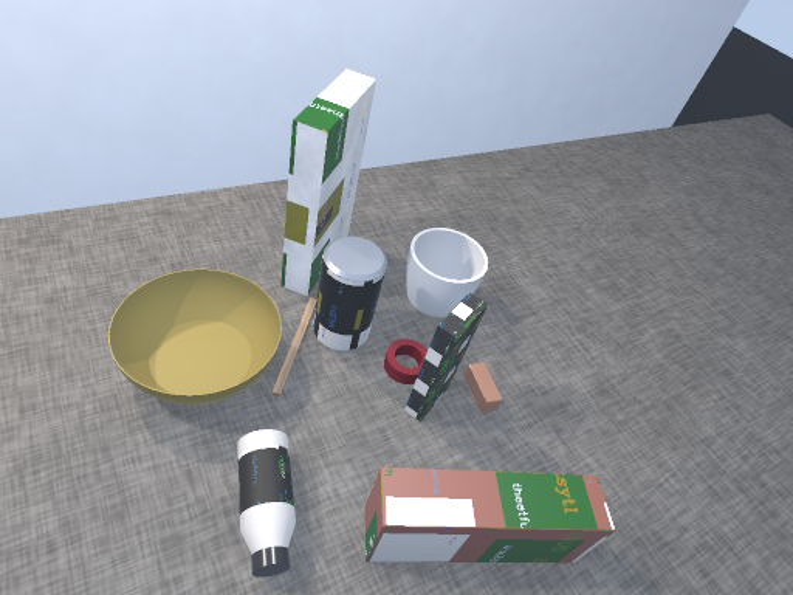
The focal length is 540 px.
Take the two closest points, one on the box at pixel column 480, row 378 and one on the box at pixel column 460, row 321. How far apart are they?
approx. 2.5 centimetres
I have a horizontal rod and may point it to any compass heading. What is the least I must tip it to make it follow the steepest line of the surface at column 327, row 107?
approx. 0 degrees
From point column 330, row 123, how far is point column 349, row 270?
approx. 14.2 centimetres
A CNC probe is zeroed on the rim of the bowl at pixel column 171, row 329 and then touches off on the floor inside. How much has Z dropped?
approx. 5.1 centimetres
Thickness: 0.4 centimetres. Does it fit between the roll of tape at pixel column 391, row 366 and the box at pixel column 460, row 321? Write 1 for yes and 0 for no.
1
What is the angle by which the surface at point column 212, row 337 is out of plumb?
approx. 90 degrees
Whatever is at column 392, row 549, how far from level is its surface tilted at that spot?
approx. 90 degrees
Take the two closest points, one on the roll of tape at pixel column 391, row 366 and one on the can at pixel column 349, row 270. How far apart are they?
approx. 2.9 centimetres
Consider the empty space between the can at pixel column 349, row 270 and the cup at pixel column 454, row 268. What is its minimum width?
approx. 5.9 centimetres
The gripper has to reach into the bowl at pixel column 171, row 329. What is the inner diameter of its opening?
approx. 15.9 centimetres
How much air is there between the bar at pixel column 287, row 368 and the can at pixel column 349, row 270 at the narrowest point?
approx. 0.6 centimetres
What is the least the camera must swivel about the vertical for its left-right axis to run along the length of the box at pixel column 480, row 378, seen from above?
approx. 73 degrees
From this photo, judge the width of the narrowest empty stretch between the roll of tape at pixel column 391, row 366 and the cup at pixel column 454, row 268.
approx. 5.7 centimetres
